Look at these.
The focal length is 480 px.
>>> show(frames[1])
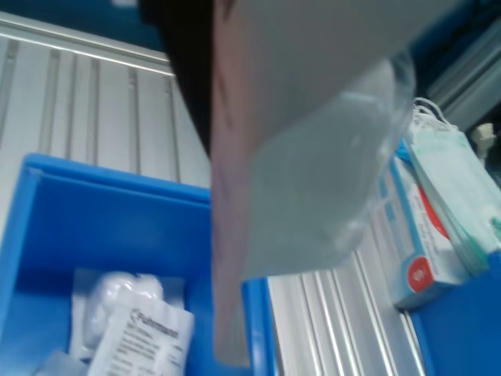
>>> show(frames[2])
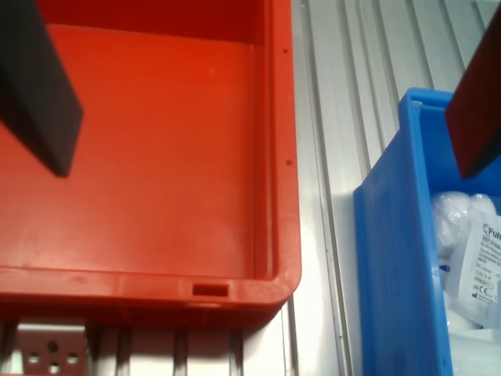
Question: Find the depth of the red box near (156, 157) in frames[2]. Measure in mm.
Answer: approximately 408 millimetres

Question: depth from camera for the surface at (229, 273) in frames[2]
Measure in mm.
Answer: approximately 369 millimetres

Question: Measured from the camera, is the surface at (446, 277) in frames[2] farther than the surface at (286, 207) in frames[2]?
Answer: yes

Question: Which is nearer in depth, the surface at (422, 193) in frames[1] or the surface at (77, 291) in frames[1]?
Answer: the surface at (77, 291) in frames[1]

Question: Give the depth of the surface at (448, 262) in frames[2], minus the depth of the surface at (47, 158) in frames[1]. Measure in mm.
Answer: 99 millimetres

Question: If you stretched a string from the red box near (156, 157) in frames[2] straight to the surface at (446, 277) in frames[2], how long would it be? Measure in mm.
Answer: approximately 250 millimetres

